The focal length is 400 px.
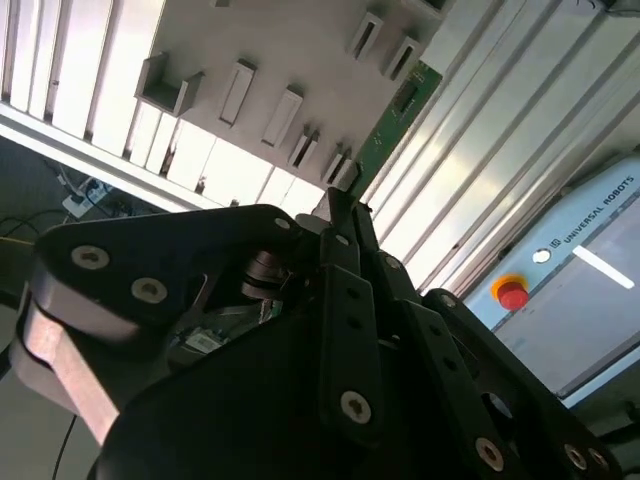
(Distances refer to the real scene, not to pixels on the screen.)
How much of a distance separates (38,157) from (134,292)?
1.51 m

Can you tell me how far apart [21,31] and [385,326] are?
0.42m

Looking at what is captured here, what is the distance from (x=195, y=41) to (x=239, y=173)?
12.7 cm

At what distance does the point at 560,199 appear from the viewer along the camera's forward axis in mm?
381

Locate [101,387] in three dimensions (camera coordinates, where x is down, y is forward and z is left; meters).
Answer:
(0.025, 0.065, 0.036)

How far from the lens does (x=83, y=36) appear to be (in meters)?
0.34

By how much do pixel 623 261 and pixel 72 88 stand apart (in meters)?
0.58

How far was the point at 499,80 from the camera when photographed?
1.143ft

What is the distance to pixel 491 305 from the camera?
0.44m

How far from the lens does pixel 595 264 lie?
40.9cm

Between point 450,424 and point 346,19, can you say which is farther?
point 346,19

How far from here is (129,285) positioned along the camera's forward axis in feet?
0.24

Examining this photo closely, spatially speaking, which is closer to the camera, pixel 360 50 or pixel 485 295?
pixel 360 50

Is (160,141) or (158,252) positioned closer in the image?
(158,252)

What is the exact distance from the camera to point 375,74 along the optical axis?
0.34 meters

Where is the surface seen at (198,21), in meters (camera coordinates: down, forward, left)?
(-0.180, 0.328, 0.100)

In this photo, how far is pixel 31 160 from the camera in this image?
1279 millimetres

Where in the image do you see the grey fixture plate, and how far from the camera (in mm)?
(289, 50), 337 mm
